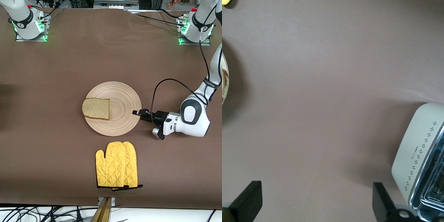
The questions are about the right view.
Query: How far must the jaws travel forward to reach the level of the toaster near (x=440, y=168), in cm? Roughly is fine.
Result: 20 cm more.
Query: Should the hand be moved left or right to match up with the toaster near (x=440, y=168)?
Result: Right, no doubt.
